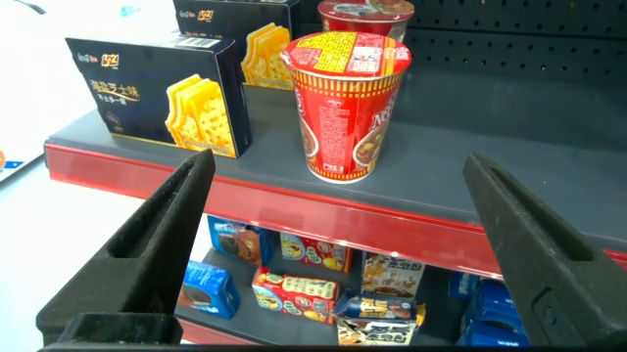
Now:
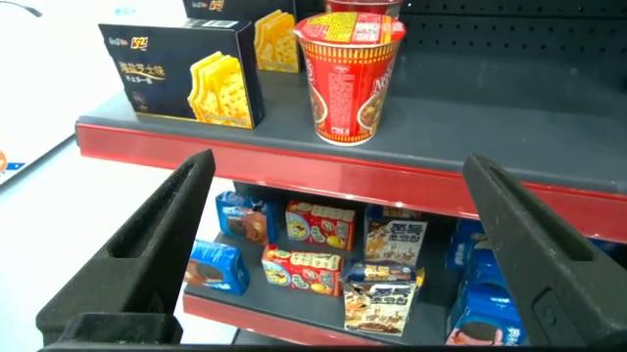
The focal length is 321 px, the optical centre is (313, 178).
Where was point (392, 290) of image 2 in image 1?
[389, 329]
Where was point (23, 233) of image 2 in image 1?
[18, 233]
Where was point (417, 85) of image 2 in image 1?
[424, 109]
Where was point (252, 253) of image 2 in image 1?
[243, 275]
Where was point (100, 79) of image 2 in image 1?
hidden
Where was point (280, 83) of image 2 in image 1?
[272, 103]
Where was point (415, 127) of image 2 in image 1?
[420, 162]
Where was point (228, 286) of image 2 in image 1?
[216, 310]
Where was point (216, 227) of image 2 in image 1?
[206, 243]
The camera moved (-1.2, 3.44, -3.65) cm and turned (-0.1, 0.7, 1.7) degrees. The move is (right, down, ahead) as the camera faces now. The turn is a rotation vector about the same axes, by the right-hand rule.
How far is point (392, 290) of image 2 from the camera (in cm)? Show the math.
Match in image 1: (389, 329)
Lens distortion: small
Without the rotation = (389, 329) rotated by (0.1, -0.7, -1.7) degrees = (389, 326)
Disparity in y = 326 - 290 = 36 px
Pixels from centre = 326 - 178 = 148 px
Depth = (focal length × move down - pixels from centre × move ahead) / disparity = (321 × 3.44 - 148 × (-3.65)) / 36 = (1104.24 - (-540.2)) / 36 = 1644.44 / 36 = 45.7 cm
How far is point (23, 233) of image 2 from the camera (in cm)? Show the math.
Match in image 1: (18, 233)
Lens distortion: small
Without the rotation = (18, 233) rotated by (0.1, -0.7, -1.7) degrees = (13, 242)
Disparity in x = 13 - 23 = -10 px
Pixels from centre = 13 - 313 = -300 px
Depth = (focal length × move right - pixels from centre × move ahead) / disparity = (321 × (-1.2) - (-300) × (-3.65)) / (-10) = (-385.2 - 1095) / (-10) = -1480.2 / (-10) = 148.0 cm
